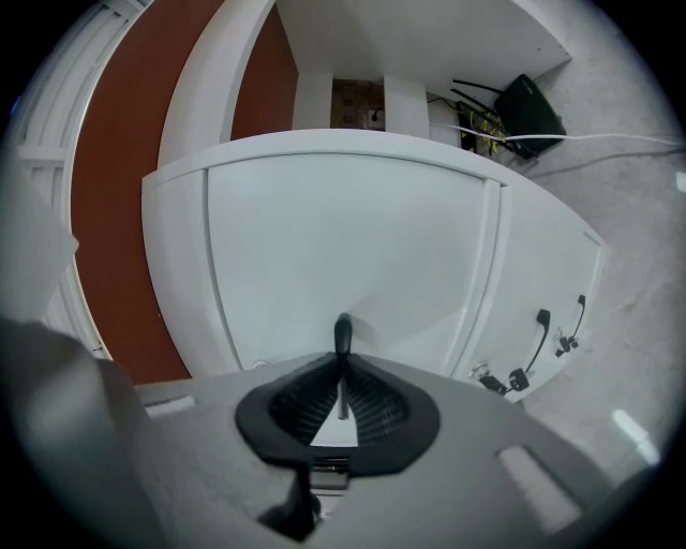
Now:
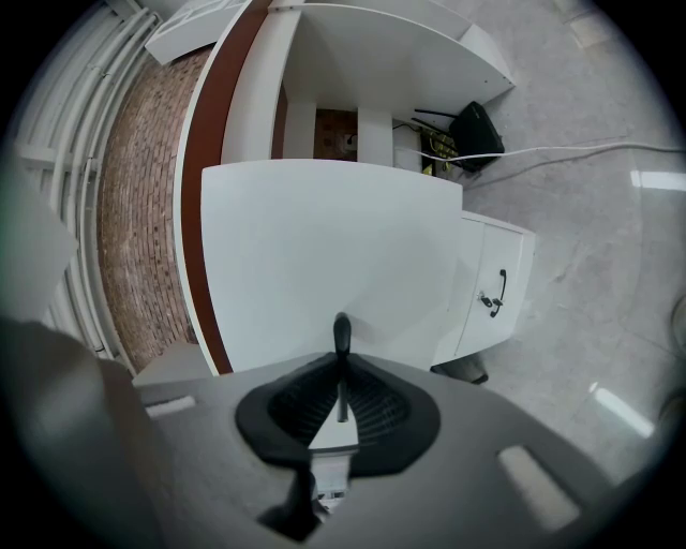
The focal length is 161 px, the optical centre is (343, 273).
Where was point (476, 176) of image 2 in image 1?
[531, 164]
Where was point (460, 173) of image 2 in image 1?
[510, 158]
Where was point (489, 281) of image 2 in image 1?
[569, 312]
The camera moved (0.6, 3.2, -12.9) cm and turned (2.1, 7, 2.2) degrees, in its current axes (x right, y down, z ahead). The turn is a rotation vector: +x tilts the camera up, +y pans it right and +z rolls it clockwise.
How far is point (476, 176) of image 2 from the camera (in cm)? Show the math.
Match in image 1: (531, 164)
Lens distortion: too large to triangulate
Estimated depth ≈ 45.6 cm
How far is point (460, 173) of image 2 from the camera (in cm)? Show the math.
Match in image 1: (510, 158)
Lens distortion: too large to triangulate
Estimated depth ≈ 53.4 cm
